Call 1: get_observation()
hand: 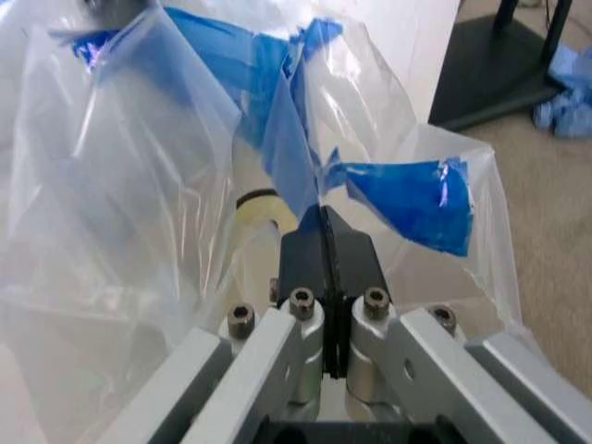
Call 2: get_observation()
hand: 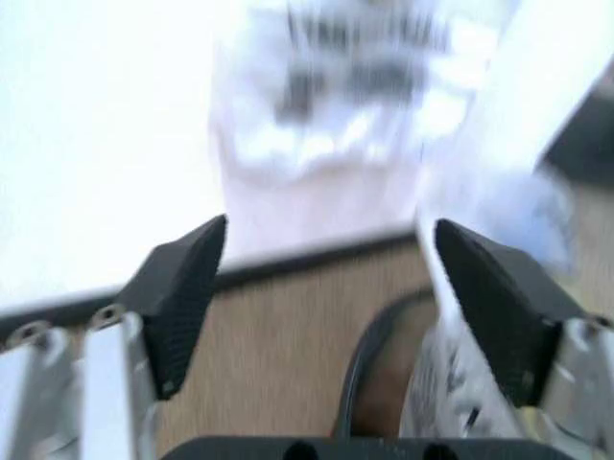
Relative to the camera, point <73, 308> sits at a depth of 42.0 cm.
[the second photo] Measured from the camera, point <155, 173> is 34.3 cm away.
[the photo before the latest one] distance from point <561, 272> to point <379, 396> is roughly 88.7 cm
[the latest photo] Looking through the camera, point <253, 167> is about 31.8 cm away.
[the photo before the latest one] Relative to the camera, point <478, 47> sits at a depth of 116.4 cm.
